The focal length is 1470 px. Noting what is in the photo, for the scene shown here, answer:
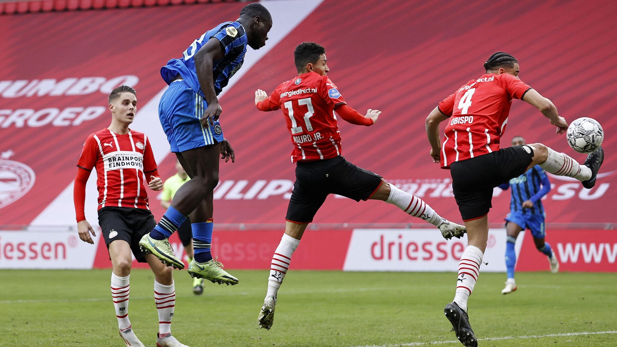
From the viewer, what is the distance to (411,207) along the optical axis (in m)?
12.9

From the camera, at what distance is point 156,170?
12742 millimetres

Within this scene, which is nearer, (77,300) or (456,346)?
(456,346)

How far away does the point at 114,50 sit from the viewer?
4637 centimetres

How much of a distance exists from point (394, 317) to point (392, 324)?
4.25 ft

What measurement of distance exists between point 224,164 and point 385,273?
1229 cm

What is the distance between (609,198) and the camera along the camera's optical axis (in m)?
35.6

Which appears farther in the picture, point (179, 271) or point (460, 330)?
point (179, 271)

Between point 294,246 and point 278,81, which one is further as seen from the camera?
point 278,81

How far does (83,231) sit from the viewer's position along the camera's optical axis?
1176cm

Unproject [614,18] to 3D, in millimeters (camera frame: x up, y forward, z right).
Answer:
(4052, 38344, 7974)

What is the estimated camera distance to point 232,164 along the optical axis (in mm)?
42469

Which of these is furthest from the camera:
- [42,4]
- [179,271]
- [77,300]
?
[42,4]

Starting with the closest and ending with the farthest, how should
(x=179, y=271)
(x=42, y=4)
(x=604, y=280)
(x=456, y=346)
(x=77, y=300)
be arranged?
(x=456, y=346) < (x=77, y=300) < (x=604, y=280) < (x=179, y=271) < (x=42, y=4)

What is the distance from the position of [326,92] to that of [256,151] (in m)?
29.6

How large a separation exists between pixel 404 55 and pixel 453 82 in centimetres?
212

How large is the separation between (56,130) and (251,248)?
13.0 meters

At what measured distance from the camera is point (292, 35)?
42.7 m

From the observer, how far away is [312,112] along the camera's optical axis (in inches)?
492

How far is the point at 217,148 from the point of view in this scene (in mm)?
11320

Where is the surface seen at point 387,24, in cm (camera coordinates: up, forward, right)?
(424, 4194, 226)

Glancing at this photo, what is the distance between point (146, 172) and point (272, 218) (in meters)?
27.0

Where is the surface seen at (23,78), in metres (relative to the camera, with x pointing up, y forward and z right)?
(3.06, 47.19, -9.13)
